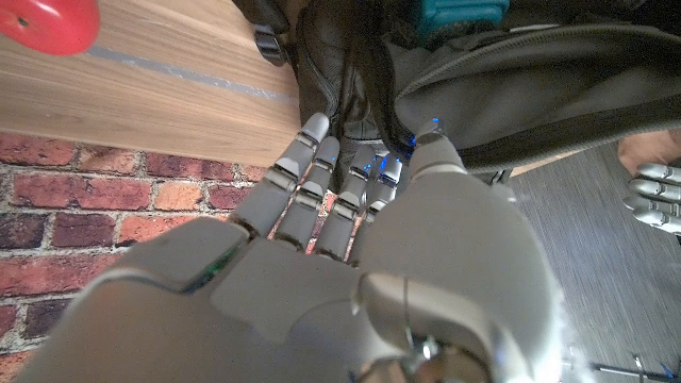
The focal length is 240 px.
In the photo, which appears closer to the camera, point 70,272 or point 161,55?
point 161,55

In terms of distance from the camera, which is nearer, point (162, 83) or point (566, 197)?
point (162, 83)

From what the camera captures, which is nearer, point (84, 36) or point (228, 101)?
point (84, 36)

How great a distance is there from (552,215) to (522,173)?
0.36m

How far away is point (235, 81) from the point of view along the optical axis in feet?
1.18

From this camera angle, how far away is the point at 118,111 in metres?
0.39

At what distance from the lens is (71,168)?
453mm

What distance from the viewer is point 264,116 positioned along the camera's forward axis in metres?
0.44

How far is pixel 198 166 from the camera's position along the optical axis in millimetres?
556

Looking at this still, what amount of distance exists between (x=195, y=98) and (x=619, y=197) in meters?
2.27

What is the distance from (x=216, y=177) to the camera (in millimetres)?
569

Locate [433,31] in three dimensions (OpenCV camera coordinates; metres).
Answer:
(0.077, -0.135, 0.205)

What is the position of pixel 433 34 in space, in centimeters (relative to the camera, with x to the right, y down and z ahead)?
(7.8, -13.4, 20.7)

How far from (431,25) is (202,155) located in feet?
1.73

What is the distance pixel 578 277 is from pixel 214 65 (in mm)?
2248

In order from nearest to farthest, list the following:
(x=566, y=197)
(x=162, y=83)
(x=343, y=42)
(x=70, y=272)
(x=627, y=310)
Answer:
(x=343, y=42), (x=162, y=83), (x=70, y=272), (x=627, y=310), (x=566, y=197)

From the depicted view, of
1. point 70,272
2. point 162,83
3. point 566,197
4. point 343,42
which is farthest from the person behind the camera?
point 566,197

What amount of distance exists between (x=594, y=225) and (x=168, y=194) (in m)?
2.28

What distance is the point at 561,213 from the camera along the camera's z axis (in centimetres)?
168.9

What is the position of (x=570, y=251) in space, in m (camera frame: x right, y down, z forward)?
(1.554, 0.329, 1.627)

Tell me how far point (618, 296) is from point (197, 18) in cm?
229.6

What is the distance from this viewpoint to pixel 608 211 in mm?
1520

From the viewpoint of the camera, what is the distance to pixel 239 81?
360 mm
